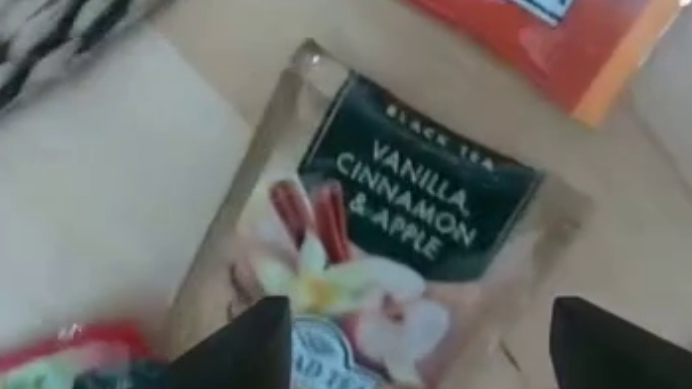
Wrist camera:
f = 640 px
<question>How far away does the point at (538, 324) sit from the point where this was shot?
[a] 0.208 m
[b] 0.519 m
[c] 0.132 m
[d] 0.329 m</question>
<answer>[c] 0.132 m</answer>
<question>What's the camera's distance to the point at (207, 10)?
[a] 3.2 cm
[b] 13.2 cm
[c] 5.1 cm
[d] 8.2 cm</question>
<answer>[b] 13.2 cm</answer>
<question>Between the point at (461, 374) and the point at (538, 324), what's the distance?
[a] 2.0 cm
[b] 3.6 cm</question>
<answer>[a] 2.0 cm</answer>
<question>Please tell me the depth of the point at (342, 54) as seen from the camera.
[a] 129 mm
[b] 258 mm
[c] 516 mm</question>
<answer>[a] 129 mm</answer>
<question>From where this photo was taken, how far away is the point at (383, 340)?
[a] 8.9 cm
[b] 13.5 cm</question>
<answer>[b] 13.5 cm</answer>
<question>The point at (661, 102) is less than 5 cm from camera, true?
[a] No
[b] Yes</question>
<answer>[a] No</answer>
